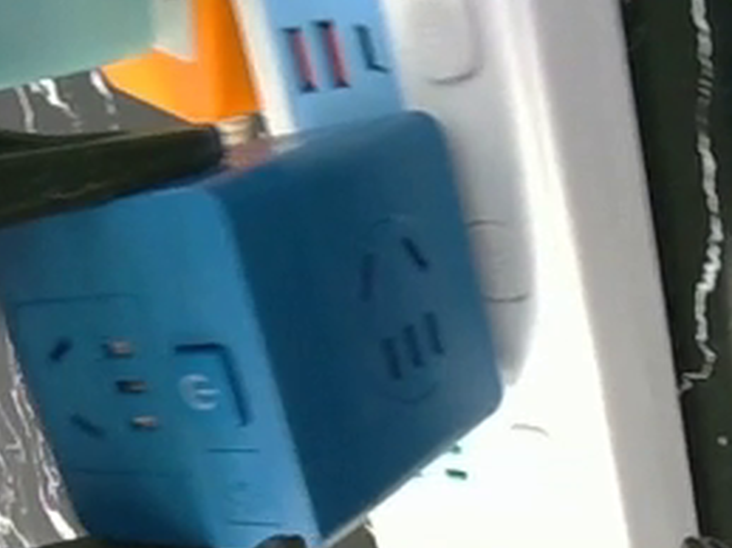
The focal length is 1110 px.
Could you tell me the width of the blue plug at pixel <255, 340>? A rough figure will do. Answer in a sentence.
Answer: A grasp on the blue plug at pixel <255, 340> requires a jaw opening of about 2 inches.
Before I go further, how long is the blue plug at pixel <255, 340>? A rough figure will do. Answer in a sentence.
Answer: Measured along its longest side, the blue plug at pixel <255, 340> is about 3 inches.
